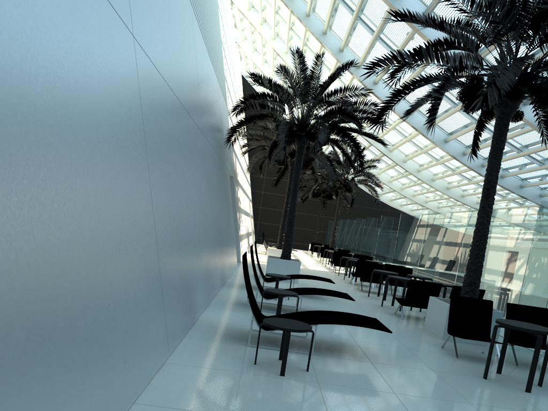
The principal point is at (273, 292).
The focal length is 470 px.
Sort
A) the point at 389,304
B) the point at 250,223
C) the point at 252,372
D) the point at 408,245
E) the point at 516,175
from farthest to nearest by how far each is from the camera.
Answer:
the point at 250,223, the point at 516,175, the point at 408,245, the point at 389,304, the point at 252,372

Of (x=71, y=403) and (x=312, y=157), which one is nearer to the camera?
(x=71, y=403)

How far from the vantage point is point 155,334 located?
4.57 m

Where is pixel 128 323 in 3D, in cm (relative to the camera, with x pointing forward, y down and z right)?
(377, 25, -117)

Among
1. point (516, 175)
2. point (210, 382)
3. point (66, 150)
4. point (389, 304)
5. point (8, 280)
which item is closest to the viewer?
point (8, 280)

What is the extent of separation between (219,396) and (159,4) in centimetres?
516

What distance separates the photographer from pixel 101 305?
3.22 meters

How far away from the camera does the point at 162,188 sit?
5418mm

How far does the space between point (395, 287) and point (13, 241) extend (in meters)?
10.6

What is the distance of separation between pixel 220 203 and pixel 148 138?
7.19 metres

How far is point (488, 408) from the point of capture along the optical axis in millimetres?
4893

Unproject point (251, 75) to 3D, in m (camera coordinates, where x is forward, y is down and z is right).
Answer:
(13.90, -6.47, -0.68)

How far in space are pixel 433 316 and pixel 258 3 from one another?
20.0 meters

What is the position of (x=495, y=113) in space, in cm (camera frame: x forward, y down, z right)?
(839, -322, 399)

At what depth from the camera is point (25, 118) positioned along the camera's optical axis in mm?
2376

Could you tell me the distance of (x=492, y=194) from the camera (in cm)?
846

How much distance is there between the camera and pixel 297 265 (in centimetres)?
1381

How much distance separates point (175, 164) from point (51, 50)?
3601 millimetres

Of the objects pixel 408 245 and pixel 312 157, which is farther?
pixel 312 157

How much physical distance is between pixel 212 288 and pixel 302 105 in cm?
738

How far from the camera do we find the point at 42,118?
100 inches

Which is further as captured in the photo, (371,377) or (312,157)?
(312,157)

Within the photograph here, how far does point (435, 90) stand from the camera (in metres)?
7.27
